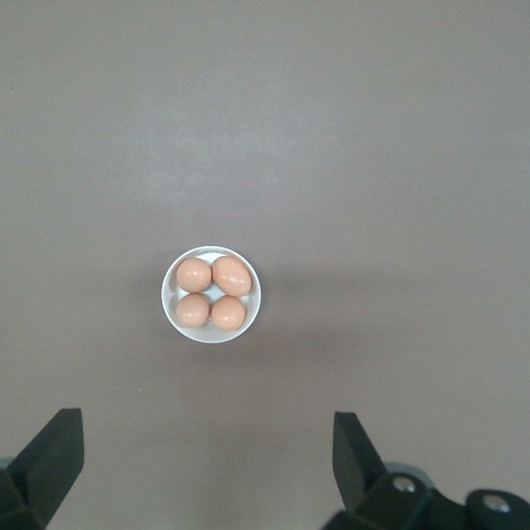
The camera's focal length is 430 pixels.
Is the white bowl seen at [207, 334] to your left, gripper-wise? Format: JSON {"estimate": true}
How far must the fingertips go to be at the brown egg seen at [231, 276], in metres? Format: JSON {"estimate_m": 0.351}
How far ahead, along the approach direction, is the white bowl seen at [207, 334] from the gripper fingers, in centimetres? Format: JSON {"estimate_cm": 35.3}
